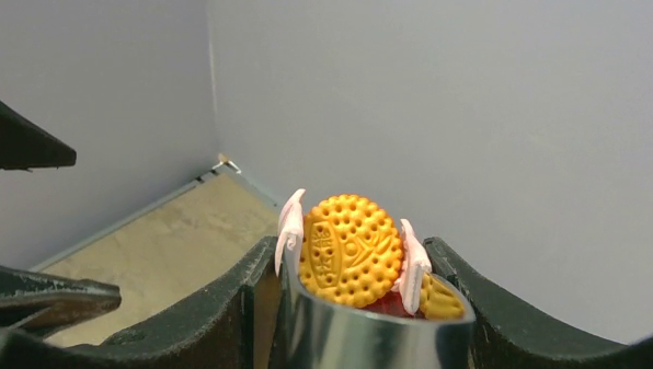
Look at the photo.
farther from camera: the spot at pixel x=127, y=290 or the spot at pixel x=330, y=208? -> spot at pixel x=127, y=290
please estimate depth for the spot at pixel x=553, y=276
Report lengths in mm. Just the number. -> 491
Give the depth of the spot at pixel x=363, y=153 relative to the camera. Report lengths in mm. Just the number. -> 616
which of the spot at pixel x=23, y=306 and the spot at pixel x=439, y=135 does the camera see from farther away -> spot at pixel x=439, y=135
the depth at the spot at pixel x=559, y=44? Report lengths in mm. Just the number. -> 393
